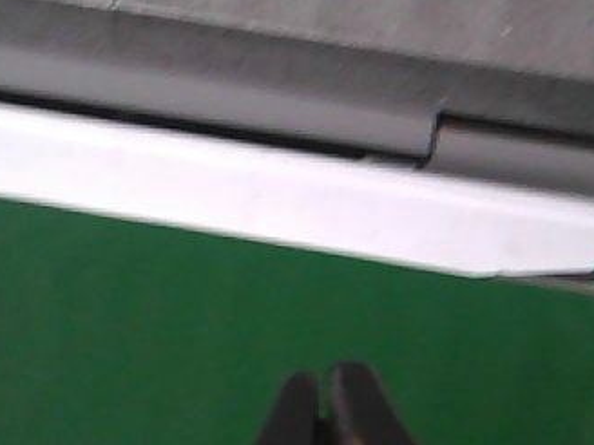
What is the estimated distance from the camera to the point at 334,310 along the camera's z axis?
1.337ft

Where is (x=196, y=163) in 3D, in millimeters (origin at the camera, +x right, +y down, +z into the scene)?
(-70, -41, 617)

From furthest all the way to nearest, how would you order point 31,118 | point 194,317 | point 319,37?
1. point 31,118
2. point 319,37
3. point 194,317

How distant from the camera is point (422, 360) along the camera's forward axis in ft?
1.27

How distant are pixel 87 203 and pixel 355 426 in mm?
504

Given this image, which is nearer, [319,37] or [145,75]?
[319,37]

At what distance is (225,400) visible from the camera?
1.197 feet

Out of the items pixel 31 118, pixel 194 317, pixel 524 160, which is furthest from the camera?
pixel 31 118

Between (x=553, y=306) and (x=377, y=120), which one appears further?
(x=377, y=120)

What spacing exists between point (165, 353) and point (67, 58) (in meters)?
0.30

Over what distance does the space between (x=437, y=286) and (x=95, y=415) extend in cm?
16.7

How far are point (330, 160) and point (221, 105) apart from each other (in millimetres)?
85

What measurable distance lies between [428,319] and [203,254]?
0.11 metres

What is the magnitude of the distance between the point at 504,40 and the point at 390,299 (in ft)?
0.78

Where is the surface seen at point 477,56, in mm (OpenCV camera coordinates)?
(113, -104, 553)

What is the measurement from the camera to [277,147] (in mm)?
636

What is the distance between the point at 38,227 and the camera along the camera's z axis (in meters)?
0.44

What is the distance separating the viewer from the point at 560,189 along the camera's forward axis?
61.1 cm

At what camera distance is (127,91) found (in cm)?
62.4

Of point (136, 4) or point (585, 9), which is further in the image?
point (585, 9)

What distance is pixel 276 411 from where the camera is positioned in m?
0.10

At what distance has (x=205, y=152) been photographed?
63.0 cm

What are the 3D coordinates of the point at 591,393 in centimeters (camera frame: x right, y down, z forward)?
(12.3, 7.2, 37.5)
